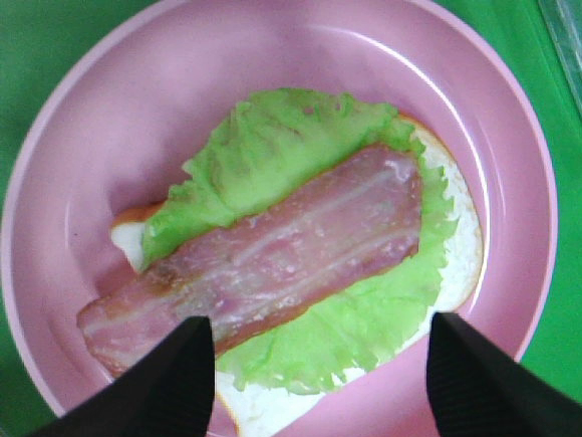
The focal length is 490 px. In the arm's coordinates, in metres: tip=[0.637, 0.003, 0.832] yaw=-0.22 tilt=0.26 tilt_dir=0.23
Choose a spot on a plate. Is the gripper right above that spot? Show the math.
Plate: pixel (138, 104)
Spot straight below the gripper: (274, 260)
Error right in the image ≈ -0.046 m
Error up in the image ≈ 0.054 m
Image right, in the arm's axes = (cos(yaw), sin(yaw)) = (cos(-0.22), sin(-0.22)) = (0.976, -0.218)
Image up, in the arm's axes = (-sin(yaw), cos(yaw)) = (0.218, 0.976)
Move = error right · image right + error up · image up = -0.046 · (0.976, -0.218) + 0.054 · (0.218, 0.976) = (-0.033, 0.063) m
Target = tip + move = (0.637, 0.003) + (-0.033, 0.063) = (0.604, 0.066) m
Length of the move = √((-0.033)² + 0.063²) = 0.071 m
Lined up (within 0.02 m)? 0.071 ≥ 0.02, so no
